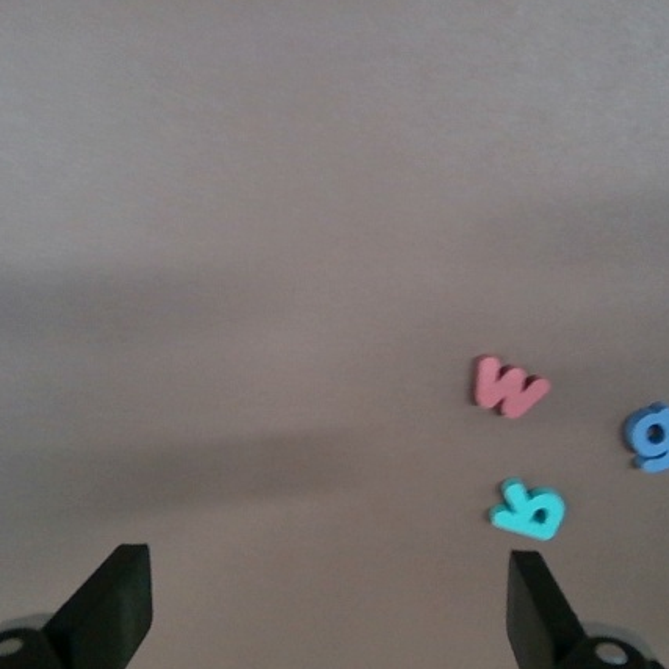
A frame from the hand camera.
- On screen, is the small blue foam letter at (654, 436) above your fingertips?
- yes
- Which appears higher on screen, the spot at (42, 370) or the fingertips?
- the spot at (42, 370)
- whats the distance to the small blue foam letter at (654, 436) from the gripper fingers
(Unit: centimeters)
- about 21.6 cm
